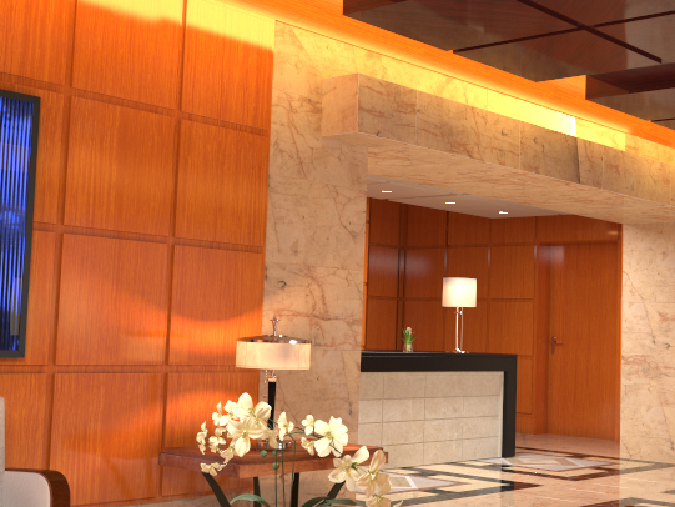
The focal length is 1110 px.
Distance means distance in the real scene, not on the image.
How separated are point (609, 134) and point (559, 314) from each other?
4972 mm

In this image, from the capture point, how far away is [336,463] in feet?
11.8

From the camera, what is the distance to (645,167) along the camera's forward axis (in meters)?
10.9

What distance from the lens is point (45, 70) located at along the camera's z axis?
6346mm

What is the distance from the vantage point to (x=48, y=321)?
632 cm

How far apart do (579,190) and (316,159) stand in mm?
3391

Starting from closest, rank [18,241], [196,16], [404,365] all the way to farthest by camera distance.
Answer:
[18,241] → [196,16] → [404,365]

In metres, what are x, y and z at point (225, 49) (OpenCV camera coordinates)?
(-0.74, -1.35, 7.32)

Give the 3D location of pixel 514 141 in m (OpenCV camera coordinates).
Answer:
(1.49, -0.94, 9.20)

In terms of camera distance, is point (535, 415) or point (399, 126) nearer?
point (399, 126)

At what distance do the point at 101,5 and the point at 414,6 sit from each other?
6.13ft

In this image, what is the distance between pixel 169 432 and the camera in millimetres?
6925

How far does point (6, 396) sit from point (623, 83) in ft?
17.2

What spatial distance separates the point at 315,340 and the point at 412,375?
11.2 feet

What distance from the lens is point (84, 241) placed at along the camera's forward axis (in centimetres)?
651

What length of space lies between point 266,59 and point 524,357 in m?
8.97

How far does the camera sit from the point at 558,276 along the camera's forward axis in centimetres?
1563

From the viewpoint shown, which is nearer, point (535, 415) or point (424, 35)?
point (424, 35)

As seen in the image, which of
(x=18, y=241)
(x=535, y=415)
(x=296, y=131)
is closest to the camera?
(x=18, y=241)

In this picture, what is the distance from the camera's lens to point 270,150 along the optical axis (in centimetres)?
766

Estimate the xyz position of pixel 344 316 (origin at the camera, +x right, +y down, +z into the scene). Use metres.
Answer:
(0.06, 0.46, 8.17)

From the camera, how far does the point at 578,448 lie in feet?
44.4

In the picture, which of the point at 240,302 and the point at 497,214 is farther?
the point at 497,214
